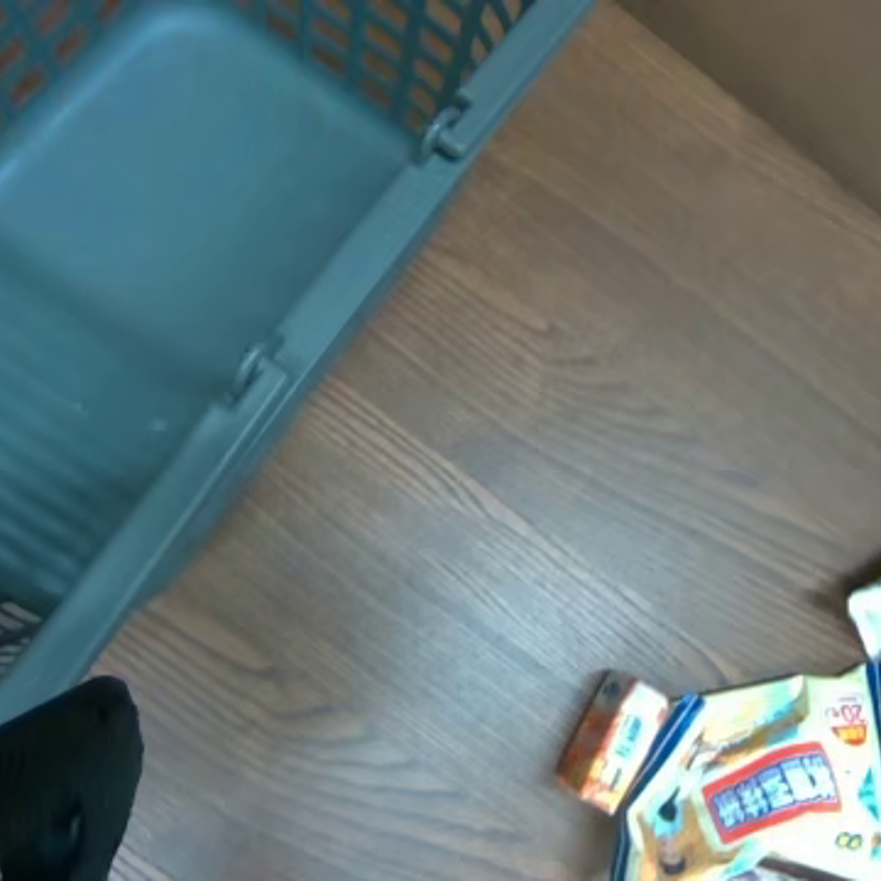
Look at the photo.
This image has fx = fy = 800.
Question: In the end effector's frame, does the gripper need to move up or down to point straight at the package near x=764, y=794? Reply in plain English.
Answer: Go down.

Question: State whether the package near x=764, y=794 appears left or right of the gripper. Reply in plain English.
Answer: Right, judging by the image.

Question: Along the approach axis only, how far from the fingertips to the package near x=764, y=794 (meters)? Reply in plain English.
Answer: Roughly 0.269 m ahead of the tips.

